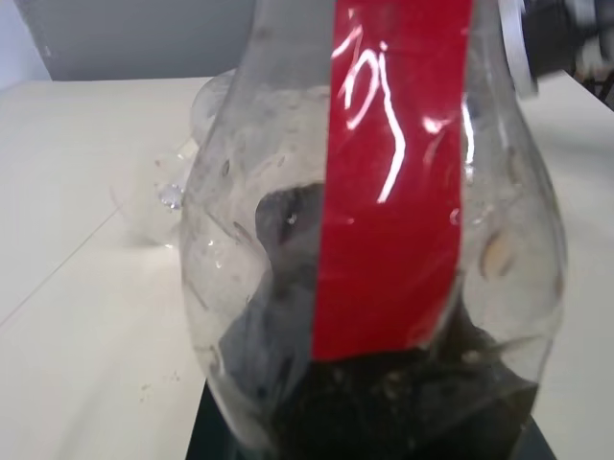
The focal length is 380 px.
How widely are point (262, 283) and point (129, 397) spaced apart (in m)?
0.125

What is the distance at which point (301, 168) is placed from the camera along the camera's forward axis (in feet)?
0.494

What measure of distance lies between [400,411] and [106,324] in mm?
204

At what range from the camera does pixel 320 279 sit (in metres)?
0.092

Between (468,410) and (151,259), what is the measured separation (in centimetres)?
23.8

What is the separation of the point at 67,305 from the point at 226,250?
0.141m

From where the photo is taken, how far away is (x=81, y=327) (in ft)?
0.691

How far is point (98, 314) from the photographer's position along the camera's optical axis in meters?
0.218

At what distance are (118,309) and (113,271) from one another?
0.038 m

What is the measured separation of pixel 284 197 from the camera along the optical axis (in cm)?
15.0

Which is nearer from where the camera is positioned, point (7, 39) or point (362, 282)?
point (362, 282)

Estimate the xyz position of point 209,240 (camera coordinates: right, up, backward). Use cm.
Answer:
(-4.6, -0.4, -17.7)

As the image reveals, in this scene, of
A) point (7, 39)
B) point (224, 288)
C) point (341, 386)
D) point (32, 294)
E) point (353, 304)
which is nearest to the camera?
point (341, 386)

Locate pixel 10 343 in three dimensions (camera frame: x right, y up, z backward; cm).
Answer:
(-16.2, -6.1, -20.2)

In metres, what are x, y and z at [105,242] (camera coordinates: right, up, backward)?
(-0.149, -0.009, -0.275)

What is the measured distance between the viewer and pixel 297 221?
0.125 m

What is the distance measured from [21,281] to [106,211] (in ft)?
0.271

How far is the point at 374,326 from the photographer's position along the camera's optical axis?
0.081 meters

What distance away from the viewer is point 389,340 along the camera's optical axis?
0.079m

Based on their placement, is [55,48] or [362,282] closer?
[362,282]

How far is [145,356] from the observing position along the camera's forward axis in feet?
0.627

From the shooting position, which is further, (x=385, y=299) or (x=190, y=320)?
(x=190, y=320)

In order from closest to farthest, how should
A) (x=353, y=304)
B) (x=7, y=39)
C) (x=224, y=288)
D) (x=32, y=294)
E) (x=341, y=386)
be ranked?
(x=341, y=386), (x=353, y=304), (x=224, y=288), (x=32, y=294), (x=7, y=39)
